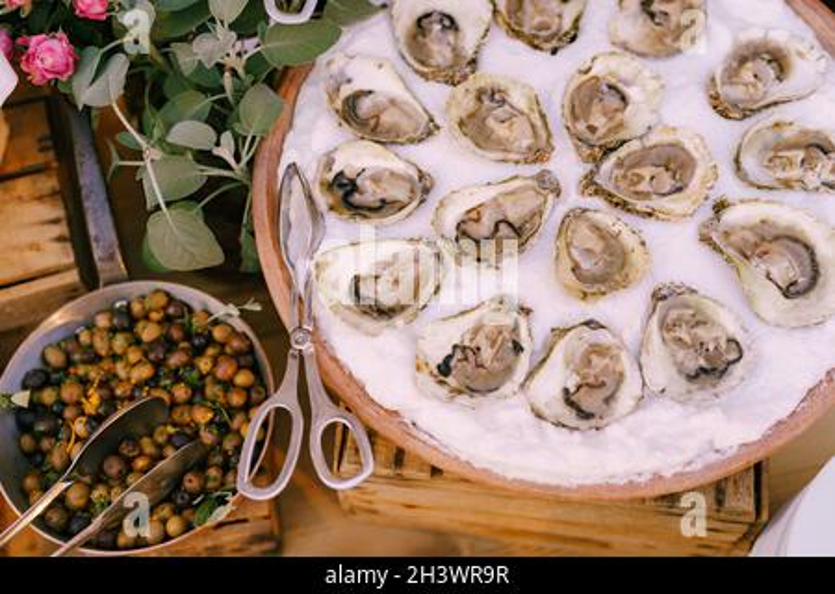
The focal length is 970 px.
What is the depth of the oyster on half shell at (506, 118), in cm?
86.3
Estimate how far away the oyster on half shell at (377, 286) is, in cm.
83.0
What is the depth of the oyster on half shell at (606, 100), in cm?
86.5
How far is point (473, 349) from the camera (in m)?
0.813
